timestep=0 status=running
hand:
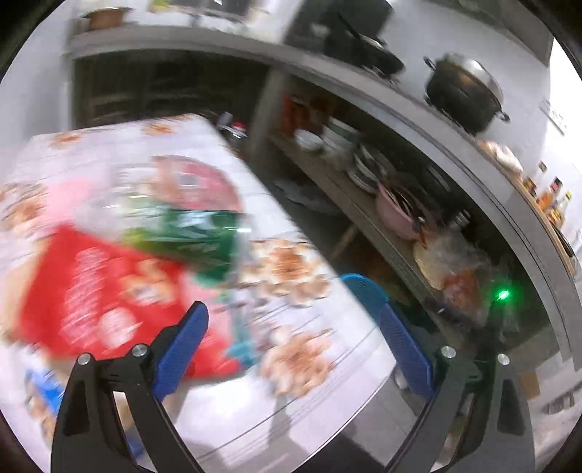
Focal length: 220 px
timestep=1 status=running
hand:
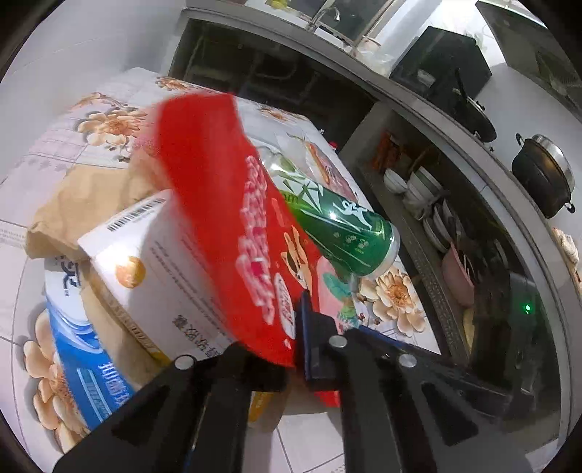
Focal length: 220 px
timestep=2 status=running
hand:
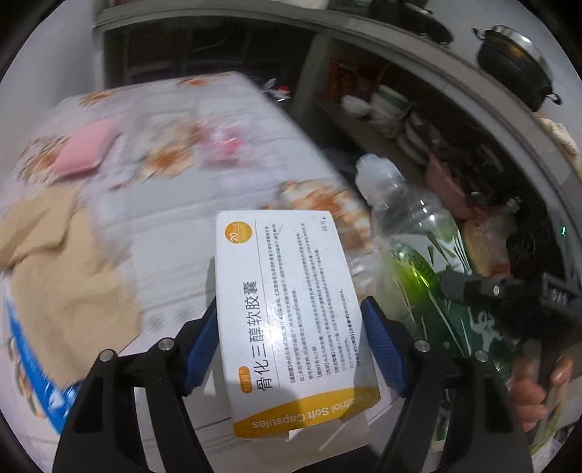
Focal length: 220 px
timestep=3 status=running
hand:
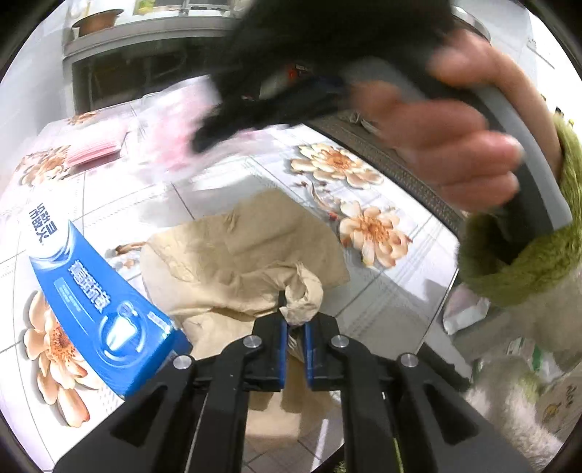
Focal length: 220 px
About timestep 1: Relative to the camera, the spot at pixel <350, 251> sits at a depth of 19.5 cm.
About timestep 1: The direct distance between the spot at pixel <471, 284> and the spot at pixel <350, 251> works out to 62.6 cm.
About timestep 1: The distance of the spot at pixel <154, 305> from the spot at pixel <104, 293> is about 2.8 cm.
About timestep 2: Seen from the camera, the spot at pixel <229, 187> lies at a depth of 23.0 cm.
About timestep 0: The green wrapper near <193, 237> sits 20.4 cm from the camera.
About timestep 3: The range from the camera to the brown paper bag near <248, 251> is 13.8 cm.
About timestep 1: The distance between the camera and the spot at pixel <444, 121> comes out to 52.2 cm.
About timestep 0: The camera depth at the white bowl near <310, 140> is 86.5 cm.
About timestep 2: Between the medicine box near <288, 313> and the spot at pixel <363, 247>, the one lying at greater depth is the spot at pixel <363, 247>.
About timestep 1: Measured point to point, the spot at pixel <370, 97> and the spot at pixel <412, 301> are 116.8 cm apart.
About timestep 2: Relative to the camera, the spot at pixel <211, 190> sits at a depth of 22.3 cm.
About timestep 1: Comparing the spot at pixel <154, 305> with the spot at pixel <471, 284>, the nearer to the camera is the spot at pixel <154, 305>.
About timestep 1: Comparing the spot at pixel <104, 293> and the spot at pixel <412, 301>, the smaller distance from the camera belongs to the spot at pixel <104, 293>.
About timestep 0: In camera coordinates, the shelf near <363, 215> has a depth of 72.4 cm.
